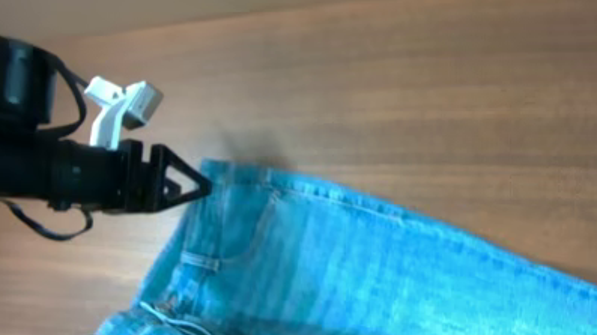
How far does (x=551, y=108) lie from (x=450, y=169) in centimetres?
11.5

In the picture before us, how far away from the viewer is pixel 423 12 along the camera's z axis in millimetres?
573

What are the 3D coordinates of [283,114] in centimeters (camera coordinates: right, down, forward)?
(-1.6, -6.3, 59.3)

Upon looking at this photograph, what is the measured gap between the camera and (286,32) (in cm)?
64.8

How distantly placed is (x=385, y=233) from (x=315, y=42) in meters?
0.272

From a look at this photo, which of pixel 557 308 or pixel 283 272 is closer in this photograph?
pixel 557 308

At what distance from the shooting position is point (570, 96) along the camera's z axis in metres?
0.461

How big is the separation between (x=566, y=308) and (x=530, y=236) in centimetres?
6.9

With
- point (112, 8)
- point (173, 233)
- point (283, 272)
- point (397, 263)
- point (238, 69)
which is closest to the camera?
point (397, 263)

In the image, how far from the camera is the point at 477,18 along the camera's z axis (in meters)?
0.541

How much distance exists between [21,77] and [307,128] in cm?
28.7

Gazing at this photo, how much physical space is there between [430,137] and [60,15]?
1.984ft

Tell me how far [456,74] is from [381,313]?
267 mm

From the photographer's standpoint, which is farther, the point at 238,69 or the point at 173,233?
the point at 238,69

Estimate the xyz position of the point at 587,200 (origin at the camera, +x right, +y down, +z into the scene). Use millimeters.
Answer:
(261, 30, 417)

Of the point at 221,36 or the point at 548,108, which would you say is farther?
the point at 221,36

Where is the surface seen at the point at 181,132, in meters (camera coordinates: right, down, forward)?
(-0.150, -0.044, 0.648)

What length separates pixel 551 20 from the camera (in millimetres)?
503

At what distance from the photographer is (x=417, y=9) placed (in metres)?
0.579

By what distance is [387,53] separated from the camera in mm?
571

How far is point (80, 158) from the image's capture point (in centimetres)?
43.3

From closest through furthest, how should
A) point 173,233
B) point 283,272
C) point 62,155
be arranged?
1. point 62,155
2. point 283,272
3. point 173,233

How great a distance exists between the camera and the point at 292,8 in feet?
2.169
